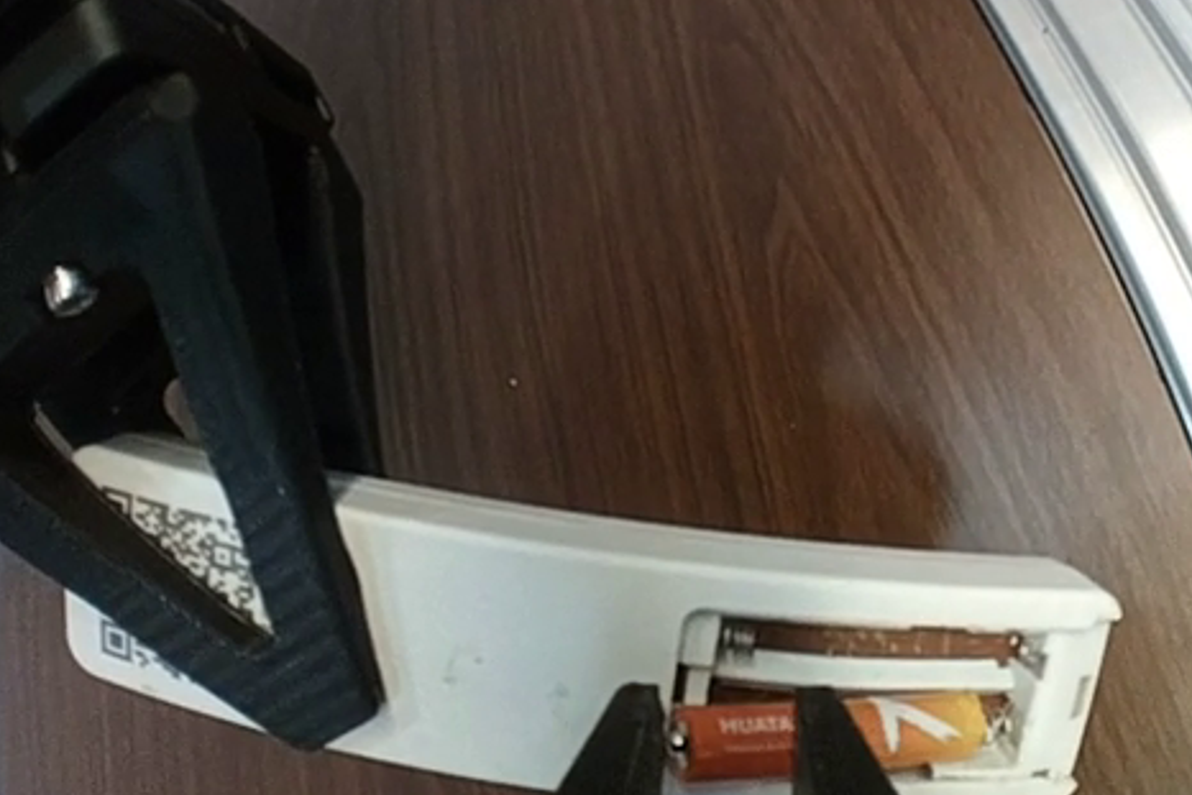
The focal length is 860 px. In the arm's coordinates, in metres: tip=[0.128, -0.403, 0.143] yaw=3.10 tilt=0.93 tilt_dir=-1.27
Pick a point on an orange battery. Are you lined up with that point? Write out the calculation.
Orange battery: at (914, 729)
Spot straight below the gripper: (737, 720)
Offset right in the picture: about 0.018 m
Offset up in the picture: about -0.003 m
Picture right, in the arm's axes = (cos(yaw), sin(yaw)) = (cos(3.10), sin(3.10)) = (-0.999, 0.042)
Picture up, in the arm's axes = (-sin(yaw), cos(yaw)) = (-0.042, -0.999)
Move = offset right * picture right + offset up * picture up = 0.018 * (-0.999, 0.042) + (-0.003) * (-0.042, -0.999) = (-0.018, 0.004) m
Goal = tip + move = (0.128, -0.403) + (-0.018, 0.004) = (0.110, -0.399) m
Distance to move = sqrt((-0.018)^2 + 0.004^2) = 0.018 m
Lined up (within 0.02 m)? 0.018 < 0.02, so yes
